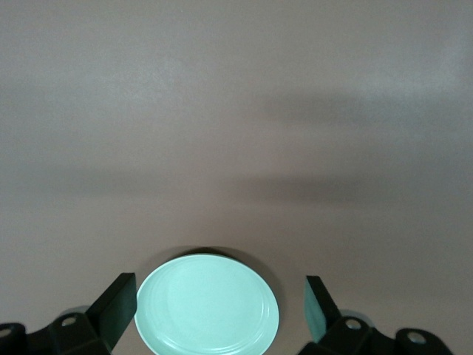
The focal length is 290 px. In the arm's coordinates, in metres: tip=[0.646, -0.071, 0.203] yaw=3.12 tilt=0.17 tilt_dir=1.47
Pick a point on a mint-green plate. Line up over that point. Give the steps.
Mint-green plate: at (205, 305)
Where the gripper would land: (232, 188)
Error right in the image ≈ -0.044 m
Error up in the image ≈ -0.178 m
Image right, in the arm's axes = (cos(yaw), sin(yaw)) = (cos(3.12), sin(3.12)) = (-1.000, 0.022)
Image up, in the arm's axes = (-sin(yaw), cos(yaw)) = (-0.022, -1.000)
Move = error right × image right + error up × image up = -0.044 × (-1.000, 0.022) + (-0.178) × (-0.022, -1.000) = (0.048, 0.177) m
Goal = tip + move = (0.646, -0.071) + (0.048, 0.177) = (0.694, 0.106) m
Length of the move = √(0.048² + 0.177²) = 0.183 m
Lined up before moving (within 0.02 m)? 0.183 ≥ 0.02, so no
